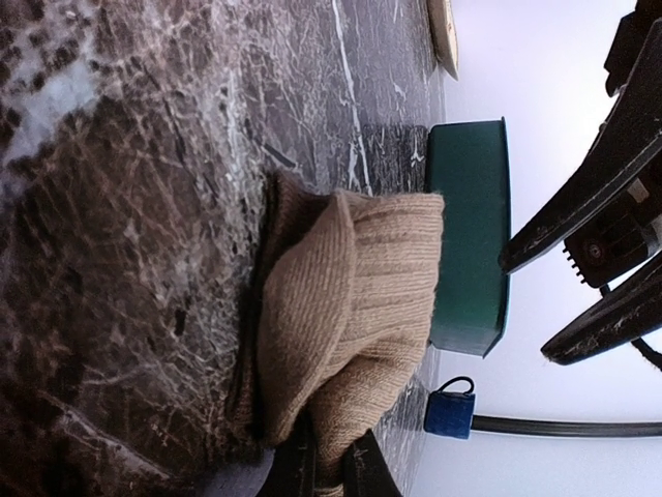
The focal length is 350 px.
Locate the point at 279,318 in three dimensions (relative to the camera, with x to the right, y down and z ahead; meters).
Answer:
(-0.009, 0.015, 0.075)

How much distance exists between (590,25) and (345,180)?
65.3 centimetres

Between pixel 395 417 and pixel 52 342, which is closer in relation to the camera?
pixel 52 342

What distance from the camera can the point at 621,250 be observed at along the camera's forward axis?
0.416 ft

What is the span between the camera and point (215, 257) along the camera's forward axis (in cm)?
7.5

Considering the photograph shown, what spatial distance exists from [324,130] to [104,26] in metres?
0.087

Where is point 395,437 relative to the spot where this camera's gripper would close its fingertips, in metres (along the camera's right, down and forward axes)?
(0.073, 0.132, 0.214)

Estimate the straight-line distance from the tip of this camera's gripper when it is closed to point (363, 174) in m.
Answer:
0.112

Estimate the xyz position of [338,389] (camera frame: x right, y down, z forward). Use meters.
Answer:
(0.004, 0.032, 0.077)

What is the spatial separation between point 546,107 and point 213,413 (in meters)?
0.674

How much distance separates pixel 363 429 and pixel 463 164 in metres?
0.305

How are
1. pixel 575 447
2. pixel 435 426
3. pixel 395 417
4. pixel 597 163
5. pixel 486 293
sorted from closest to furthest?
1. pixel 597 163
2. pixel 486 293
3. pixel 395 417
4. pixel 435 426
5. pixel 575 447

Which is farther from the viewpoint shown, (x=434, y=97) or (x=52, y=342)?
(x=434, y=97)

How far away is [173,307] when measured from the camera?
6.4cm

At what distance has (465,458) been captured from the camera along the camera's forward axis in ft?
2.325

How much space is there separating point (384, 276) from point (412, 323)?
0.052 ft

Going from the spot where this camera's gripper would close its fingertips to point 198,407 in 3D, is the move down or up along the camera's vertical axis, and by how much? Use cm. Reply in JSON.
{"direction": "up", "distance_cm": 1.7}

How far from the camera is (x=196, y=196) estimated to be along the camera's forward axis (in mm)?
68

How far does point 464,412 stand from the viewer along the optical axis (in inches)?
21.31

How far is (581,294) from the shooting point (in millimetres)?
587

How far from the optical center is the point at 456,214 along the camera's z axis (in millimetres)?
306

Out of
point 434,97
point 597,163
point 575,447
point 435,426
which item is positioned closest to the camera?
point 597,163

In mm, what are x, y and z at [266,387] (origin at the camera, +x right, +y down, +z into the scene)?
(-13, 33, 80)

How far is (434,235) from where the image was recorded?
89mm

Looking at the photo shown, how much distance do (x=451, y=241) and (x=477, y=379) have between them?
0.611m

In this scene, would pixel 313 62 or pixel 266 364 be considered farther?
pixel 313 62

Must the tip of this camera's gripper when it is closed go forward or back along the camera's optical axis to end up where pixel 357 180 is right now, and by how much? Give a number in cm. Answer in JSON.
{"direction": "forward", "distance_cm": 6.2}
